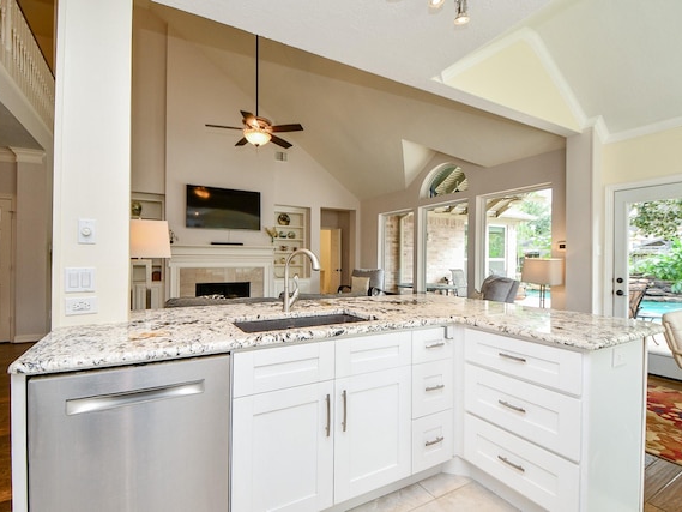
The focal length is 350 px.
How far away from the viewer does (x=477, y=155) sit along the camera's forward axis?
4898 millimetres

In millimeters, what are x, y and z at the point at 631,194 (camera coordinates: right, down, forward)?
(3073, -650, 3821)

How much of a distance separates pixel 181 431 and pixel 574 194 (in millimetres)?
4339

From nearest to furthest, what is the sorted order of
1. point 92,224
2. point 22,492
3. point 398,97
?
point 22,492 < point 92,224 < point 398,97

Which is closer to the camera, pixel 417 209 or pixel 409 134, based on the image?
pixel 409 134

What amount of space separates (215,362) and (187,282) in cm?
510

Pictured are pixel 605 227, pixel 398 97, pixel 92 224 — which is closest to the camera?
pixel 92 224

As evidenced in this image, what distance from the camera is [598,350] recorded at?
1.48 meters

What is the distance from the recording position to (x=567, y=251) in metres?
4.03

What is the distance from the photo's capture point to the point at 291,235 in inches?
292

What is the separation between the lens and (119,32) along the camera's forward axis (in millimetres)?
1602

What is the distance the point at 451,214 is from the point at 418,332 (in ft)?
16.0

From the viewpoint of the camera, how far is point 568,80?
11.6 ft

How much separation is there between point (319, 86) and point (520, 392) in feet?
17.4

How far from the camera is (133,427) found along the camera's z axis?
1.16 m

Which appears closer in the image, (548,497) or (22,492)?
(22,492)

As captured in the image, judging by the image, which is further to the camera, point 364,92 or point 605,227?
point 364,92

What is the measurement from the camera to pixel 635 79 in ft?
10.9

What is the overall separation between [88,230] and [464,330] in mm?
1922

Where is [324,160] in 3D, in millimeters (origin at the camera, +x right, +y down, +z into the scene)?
(-360, -2003, 7292)

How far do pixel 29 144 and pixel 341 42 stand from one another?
4.47 metres

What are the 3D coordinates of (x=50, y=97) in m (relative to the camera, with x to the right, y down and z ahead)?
(-4.20, -2.29, 4.92)

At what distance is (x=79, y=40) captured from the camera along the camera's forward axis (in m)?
1.53
